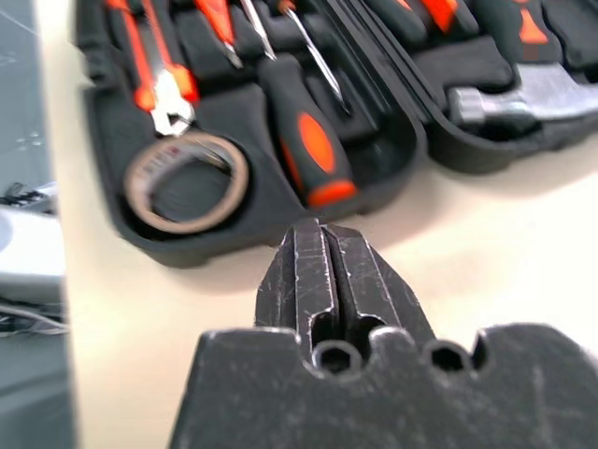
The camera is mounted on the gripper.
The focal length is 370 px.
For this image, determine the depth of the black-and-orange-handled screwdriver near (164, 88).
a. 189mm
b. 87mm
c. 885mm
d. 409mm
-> a.
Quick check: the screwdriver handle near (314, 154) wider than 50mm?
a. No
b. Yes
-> a.
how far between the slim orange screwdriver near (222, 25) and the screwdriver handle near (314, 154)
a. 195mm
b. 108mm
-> b.
